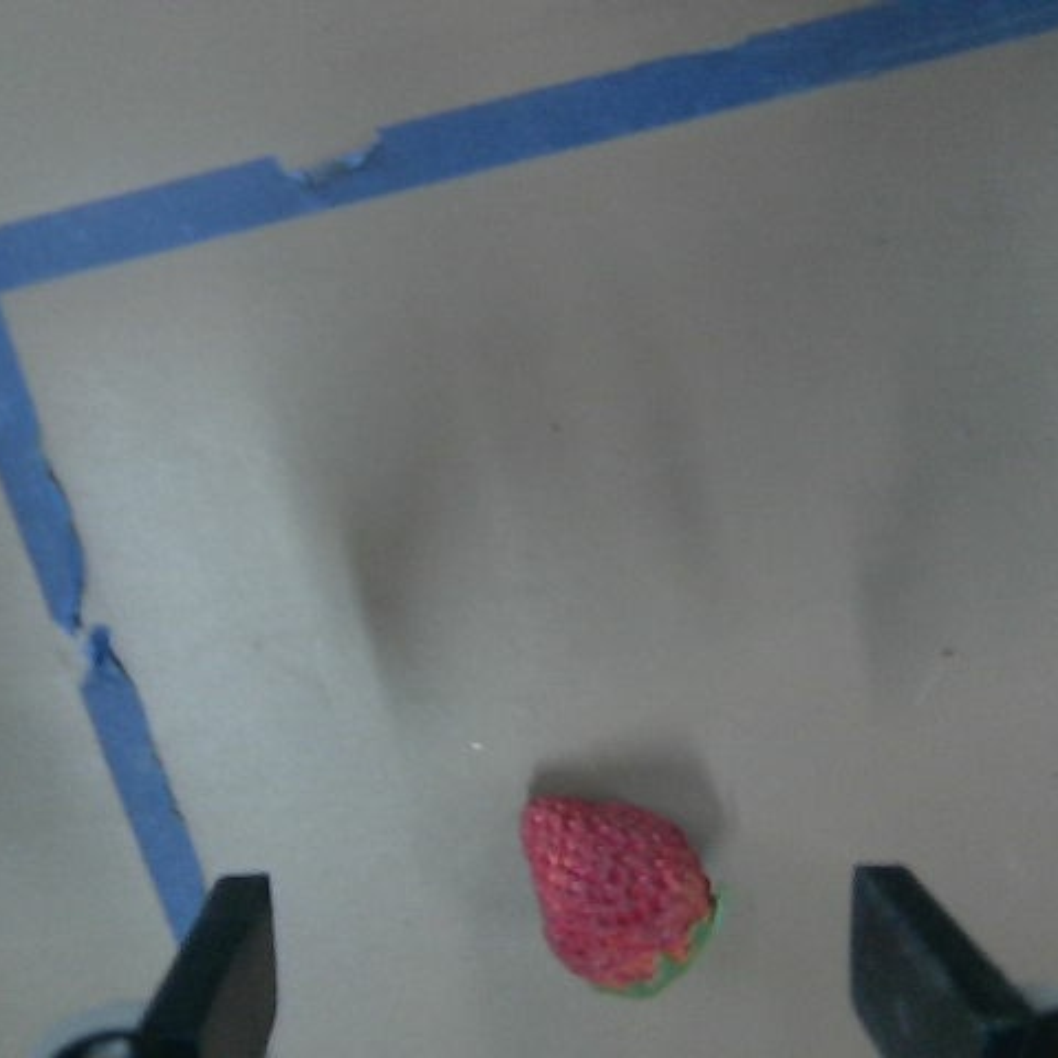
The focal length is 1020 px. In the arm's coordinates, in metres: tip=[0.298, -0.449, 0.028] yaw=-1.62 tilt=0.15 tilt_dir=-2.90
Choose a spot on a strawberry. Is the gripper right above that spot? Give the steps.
Strawberry: at (624, 893)
Spot straight below the gripper: (541, 817)
Offset right in the picture ≈ 0.013 m
Offset up in the picture ≈ -0.008 m
Picture right, in the arm's axes = (cos(yaw), sin(yaw)) = (cos(-1.62), sin(-1.62)) = (-0.049, -0.999)
Picture up, in the arm's axes = (-sin(yaw), cos(yaw)) = (0.999, -0.049)
Move = offset right * picture right + offset up * picture up = 0.013 * (-0.049, -0.999) + (-0.008) * (0.999, -0.049) = (-0.009, -0.013) m
Goal = tip + move = (0.298, -0.449) + (-0.009, -0.013) = (0.289, -0.462) m
Length of the move = sqrt((-0.009)^2 + (-0.013)^2) = 0.016 m
Lined up (within 0.02 m)? 0.016 < 0.02, so yes
